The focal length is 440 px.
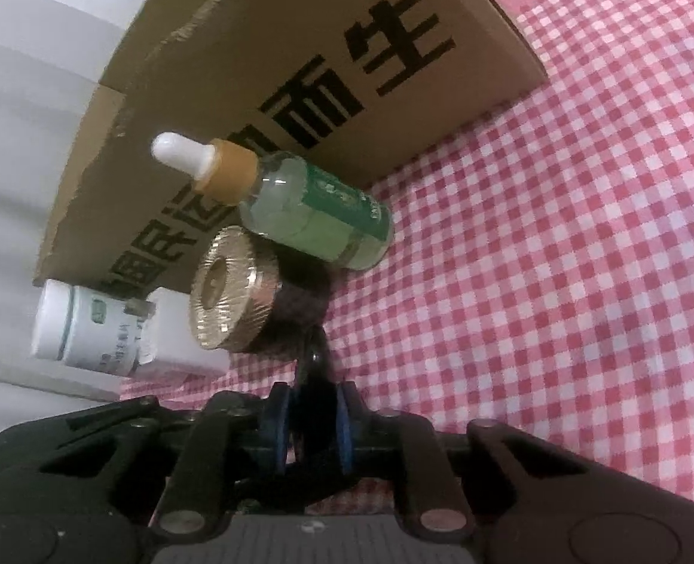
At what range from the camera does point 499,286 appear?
138 mm

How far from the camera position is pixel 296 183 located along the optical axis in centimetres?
14.8

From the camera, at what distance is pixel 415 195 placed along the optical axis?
176 mm

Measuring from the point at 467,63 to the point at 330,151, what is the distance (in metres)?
0.064

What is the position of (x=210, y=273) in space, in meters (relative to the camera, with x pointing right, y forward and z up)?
(-0.061, 0.193, 0.004)

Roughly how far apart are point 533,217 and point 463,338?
46 millimetres

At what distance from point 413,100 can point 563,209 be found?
6.4cm

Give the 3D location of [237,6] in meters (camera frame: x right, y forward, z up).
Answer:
(-0.029, 0.105, 0.077)

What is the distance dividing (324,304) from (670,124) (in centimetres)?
15.5

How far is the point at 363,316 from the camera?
179 mm

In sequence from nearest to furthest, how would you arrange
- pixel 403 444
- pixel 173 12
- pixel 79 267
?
pixel 403 444 → pixel 79 267 → pixel 173 12

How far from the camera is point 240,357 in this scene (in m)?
0.239

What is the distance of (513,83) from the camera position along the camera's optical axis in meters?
0.141

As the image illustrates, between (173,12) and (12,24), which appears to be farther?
(12,24)

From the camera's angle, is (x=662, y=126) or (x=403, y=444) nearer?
(x=403, y=444)

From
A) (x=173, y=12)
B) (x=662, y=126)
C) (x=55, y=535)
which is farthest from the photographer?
(x=173, y=12)

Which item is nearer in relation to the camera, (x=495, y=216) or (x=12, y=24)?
(x=495, y=216)

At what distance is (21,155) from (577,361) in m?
1.410

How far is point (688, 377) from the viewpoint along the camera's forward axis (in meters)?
0.088

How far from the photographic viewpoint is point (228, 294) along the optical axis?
0.177m

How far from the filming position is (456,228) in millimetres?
156

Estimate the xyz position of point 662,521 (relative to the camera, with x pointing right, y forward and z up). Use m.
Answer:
(0.050, 0.049, -0.036)

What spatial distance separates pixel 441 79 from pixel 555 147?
0.045m
